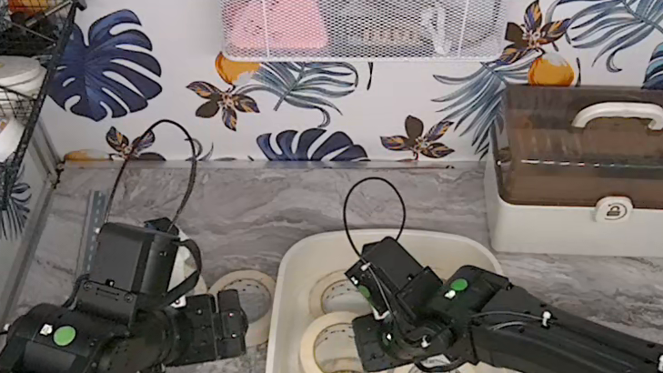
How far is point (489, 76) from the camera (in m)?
1.124
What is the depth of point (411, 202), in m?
1.182
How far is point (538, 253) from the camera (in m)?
1.109
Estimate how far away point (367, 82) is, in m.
1.131
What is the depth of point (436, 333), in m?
0.609
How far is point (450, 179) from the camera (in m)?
1.218
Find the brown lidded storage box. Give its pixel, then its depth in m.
(611, 170), 0.937 m
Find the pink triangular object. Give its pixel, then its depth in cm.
(285, 15), 88.6 cm
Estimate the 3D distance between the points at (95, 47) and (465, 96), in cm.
60.9
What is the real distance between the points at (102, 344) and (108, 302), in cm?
6.6
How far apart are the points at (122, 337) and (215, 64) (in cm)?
69.0
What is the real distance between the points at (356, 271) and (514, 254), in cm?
49.5
